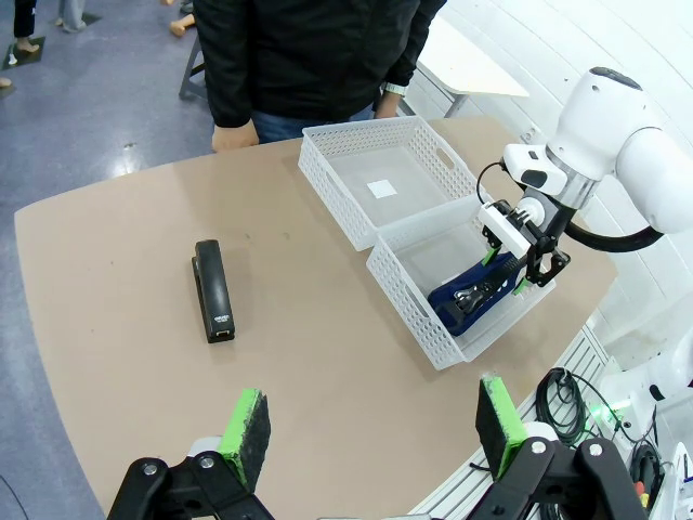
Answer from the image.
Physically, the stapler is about 0.121 metres in length.
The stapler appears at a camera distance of 0.419 metres.
